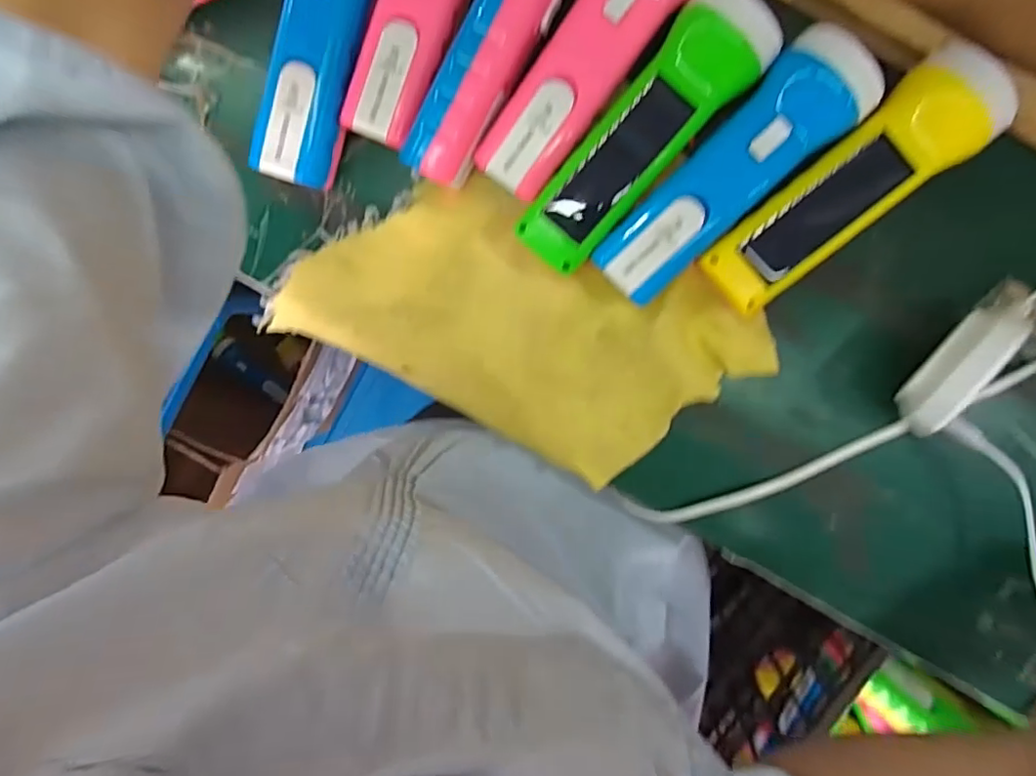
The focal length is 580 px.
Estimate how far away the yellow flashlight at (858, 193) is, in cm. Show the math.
Edge pixels: (723, 295), (1000, 64)
Physical size ≈ 19.2 cm
Apparent size = √((1000 - 723)² + (295 - 64)²) = 361 px
Depth = focal length × physical size / apparent size = 580 × 19.2 / 361 = 30.8 cm
